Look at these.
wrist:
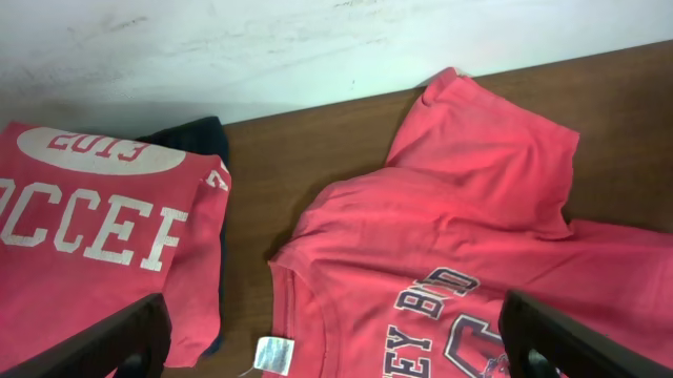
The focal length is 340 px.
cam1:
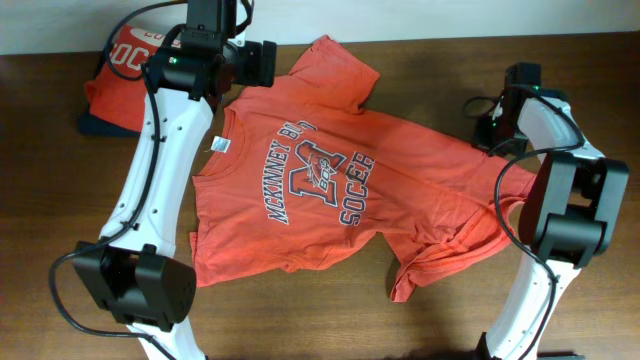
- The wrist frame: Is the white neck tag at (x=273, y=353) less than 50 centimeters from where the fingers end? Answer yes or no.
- Yes
